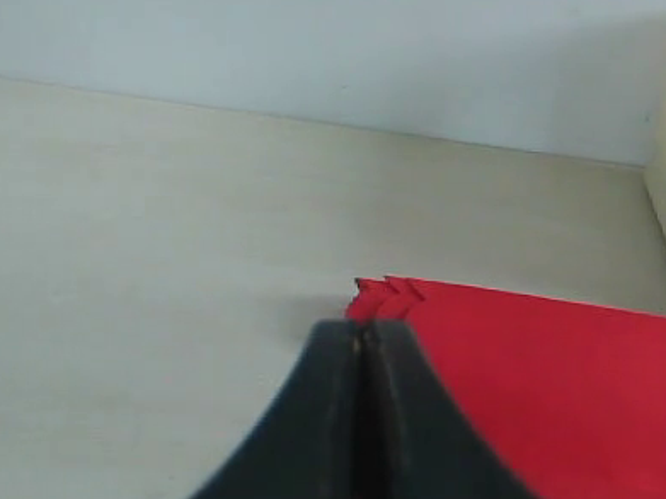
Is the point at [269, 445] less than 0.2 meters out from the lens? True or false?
True
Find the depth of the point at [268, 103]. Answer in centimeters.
69.7 centimeters
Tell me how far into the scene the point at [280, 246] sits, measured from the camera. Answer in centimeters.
53.5 centimeters
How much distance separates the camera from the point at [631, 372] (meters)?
0.450 meters
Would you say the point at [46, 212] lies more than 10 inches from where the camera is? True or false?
True
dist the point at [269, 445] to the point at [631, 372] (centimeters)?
40.2 centimeters
